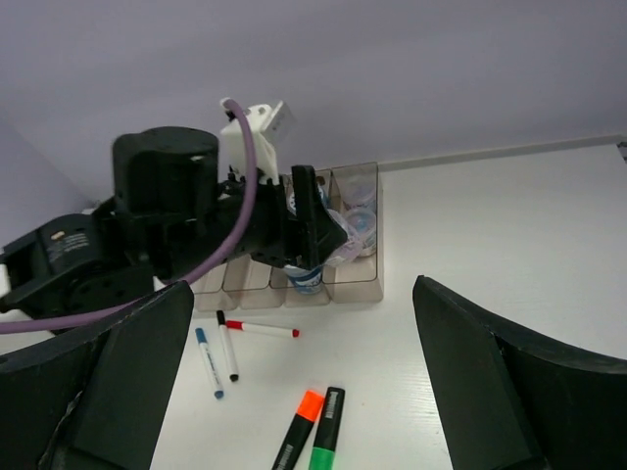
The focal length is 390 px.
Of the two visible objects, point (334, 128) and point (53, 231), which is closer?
point (53, 231)

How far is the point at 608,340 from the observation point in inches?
17.39

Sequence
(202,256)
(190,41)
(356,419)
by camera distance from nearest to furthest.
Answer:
1. (202,256)
2. (356,419)
3. (190,41)

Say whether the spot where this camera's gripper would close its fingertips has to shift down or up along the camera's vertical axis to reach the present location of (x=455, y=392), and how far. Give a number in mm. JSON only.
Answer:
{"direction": "down", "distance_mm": 24}

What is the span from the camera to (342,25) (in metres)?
0.561

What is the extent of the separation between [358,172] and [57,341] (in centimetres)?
59.8

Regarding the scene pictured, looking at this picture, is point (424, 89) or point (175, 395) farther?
point (424, 89)

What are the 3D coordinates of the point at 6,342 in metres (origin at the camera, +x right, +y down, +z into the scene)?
(-0.584, 0.198, 0.723)

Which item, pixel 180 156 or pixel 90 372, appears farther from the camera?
pixel 180 156

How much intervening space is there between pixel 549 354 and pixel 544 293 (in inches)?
19.44

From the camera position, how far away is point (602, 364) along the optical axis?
0.065m

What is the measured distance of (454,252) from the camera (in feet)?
1.876

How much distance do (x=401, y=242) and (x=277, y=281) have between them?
0.662 feet

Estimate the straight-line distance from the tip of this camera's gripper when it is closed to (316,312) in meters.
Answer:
0.438

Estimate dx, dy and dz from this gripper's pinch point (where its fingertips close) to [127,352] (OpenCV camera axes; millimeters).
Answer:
(-43, 10, -51)

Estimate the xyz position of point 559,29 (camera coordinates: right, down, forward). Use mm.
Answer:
(335, -285, 524)

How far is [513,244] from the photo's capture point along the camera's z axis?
551 millimetres

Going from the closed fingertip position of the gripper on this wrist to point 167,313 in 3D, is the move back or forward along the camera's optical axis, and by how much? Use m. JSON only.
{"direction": "back", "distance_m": 0.025}

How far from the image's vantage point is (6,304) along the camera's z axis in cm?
23.3

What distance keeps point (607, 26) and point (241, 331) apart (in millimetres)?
666

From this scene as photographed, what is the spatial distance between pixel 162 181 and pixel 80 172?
0.778 metres

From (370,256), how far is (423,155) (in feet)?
0.809

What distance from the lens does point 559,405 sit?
60 millimetres

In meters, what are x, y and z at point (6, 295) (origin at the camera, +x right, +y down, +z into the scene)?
(-0.193, 0.036, 0.238)

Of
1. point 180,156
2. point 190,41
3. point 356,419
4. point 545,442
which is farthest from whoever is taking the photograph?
point 190,41

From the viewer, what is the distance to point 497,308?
1.648ft

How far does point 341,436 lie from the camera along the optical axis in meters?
0.463
